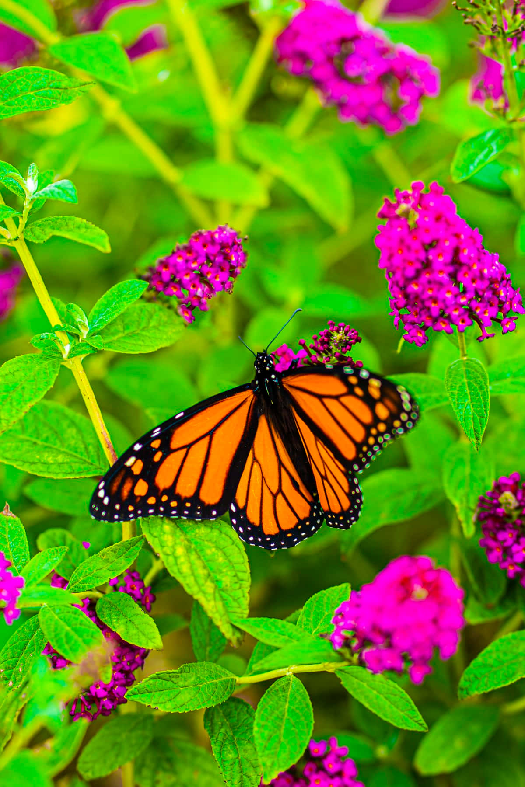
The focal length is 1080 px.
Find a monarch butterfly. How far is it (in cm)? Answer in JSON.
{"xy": [262, 455], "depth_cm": 30.9}
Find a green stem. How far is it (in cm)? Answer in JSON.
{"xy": [293, 671], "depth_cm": 28.1}
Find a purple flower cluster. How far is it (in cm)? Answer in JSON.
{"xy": [120, 653], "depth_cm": 29.0}
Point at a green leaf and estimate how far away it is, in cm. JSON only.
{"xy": [205, 565], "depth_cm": 28.0}
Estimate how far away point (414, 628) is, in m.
0.238
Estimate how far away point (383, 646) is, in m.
0.245
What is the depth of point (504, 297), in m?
0.288
